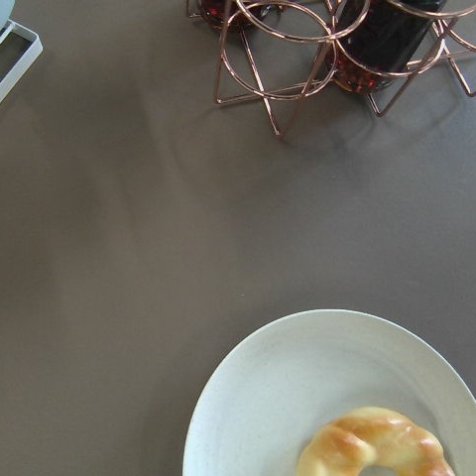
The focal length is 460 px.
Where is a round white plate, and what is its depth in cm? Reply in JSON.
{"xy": [313, 366], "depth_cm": 32.4}
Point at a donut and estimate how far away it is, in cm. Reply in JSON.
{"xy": [367, 436], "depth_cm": 28.9}
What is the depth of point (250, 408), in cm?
31.4
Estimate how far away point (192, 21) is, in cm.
41.1
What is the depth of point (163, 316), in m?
0.331
